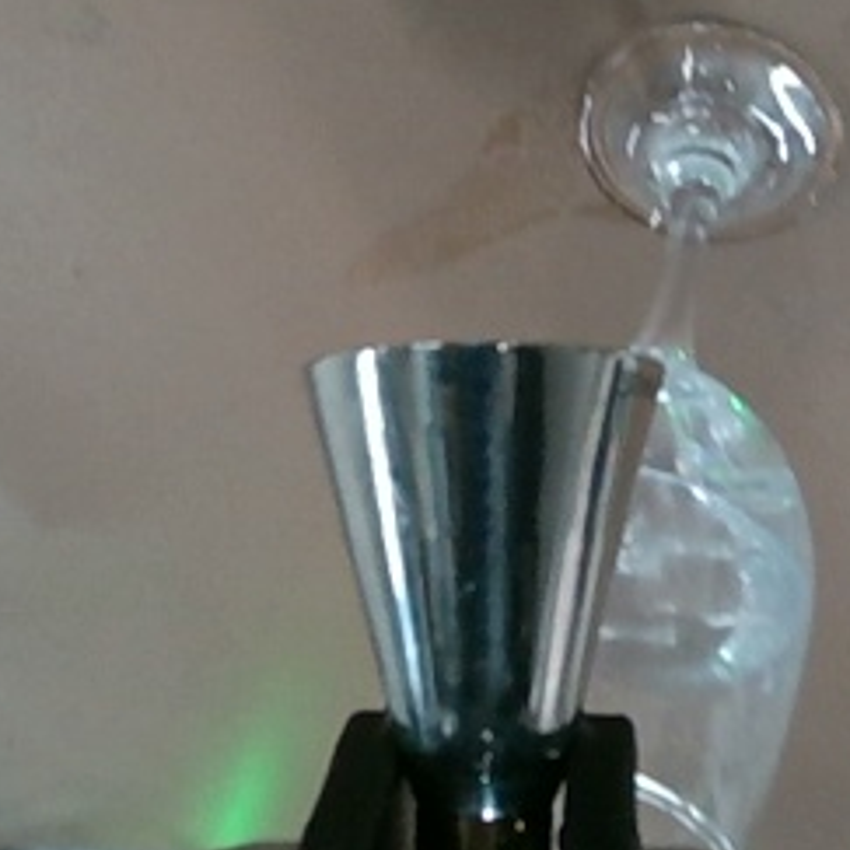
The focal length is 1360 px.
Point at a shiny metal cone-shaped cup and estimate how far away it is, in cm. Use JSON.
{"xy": [477, 456], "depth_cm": 13.6}
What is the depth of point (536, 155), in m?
0.374
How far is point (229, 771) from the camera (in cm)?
71.2
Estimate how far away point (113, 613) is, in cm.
61.3
